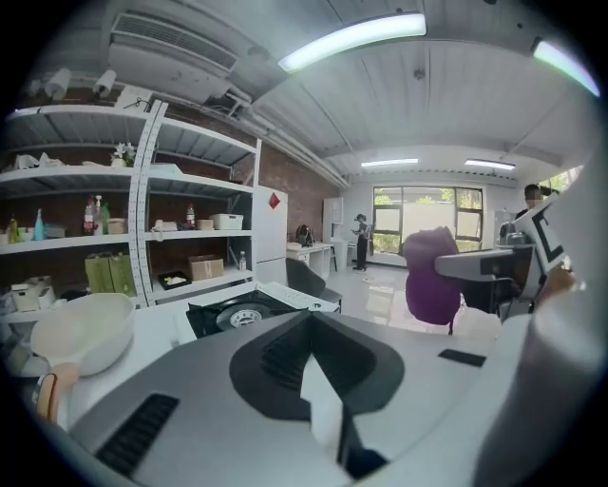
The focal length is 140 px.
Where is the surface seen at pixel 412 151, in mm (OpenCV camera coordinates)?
(2401, -2087, 2472)

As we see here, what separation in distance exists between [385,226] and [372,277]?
75.52 inches

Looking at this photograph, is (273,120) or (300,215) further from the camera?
(300,215)

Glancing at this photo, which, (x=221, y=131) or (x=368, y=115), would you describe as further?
(x=368, y=115)

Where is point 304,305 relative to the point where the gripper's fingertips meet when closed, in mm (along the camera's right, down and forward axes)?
(-13, 108, 245)

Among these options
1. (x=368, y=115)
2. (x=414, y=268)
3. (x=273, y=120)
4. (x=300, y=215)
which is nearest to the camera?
(x=414, y=268)

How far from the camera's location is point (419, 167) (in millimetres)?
3124

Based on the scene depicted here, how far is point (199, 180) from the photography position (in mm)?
909

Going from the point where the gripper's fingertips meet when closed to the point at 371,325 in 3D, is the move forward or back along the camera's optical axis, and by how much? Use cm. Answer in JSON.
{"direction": "back", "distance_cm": 3.4}

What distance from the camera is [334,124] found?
1.880 meters

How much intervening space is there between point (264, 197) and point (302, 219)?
1.688 metres

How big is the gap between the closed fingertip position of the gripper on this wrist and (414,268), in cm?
17.0

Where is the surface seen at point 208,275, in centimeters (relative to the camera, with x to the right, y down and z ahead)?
(-86.1, 27.8, 110.4)

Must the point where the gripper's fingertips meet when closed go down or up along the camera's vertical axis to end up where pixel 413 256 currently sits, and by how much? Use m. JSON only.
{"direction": "up", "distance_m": 0.035}

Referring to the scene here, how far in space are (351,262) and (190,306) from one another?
177.90 inches

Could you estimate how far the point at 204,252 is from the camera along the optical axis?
1543 millimetres

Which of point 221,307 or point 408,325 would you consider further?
point 408,325

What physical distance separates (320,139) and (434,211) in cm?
376.4

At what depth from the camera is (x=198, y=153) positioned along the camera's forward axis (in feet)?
3.911

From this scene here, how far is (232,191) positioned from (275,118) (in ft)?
5.541

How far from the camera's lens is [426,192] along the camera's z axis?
3.419 metres

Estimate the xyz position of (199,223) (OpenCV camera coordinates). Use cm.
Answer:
(-88.0, -17.2, 102.1)

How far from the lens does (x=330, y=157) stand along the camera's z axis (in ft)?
9.770

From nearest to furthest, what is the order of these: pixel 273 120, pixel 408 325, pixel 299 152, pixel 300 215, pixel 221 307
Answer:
1. pixel 221 307
2. pixel 408 325
3. pixel 273 120
4. pixel 299 152
5. pixel 300 215

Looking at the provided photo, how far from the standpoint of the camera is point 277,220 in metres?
1.747

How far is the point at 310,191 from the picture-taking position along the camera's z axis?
333.5cm

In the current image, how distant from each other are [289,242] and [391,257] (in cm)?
327.6
